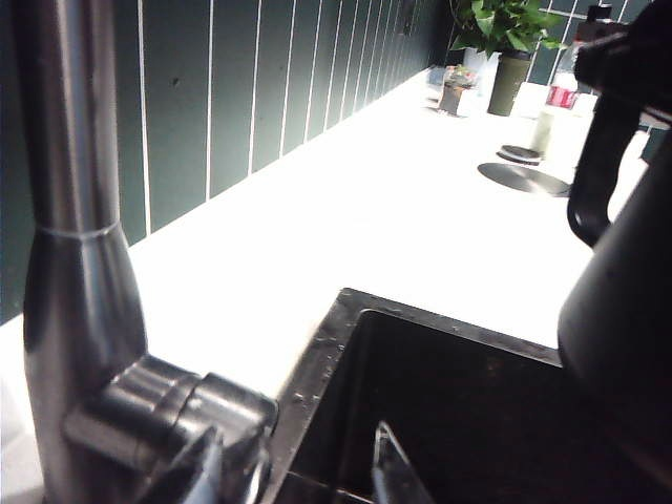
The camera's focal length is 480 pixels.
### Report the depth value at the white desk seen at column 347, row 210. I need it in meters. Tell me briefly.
0.578 m or so.

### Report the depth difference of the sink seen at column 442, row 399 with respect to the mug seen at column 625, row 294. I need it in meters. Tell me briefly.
Around 0.274 m deeper.

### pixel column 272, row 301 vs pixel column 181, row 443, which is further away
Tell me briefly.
Pixel column 272, row 301, I'd say.

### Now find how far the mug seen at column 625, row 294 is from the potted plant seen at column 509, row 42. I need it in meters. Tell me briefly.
1.513 m or so.

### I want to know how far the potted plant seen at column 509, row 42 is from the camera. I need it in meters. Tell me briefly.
1.433 m or so.

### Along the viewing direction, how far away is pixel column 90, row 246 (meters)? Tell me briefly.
Somewhere near 0.150 m.

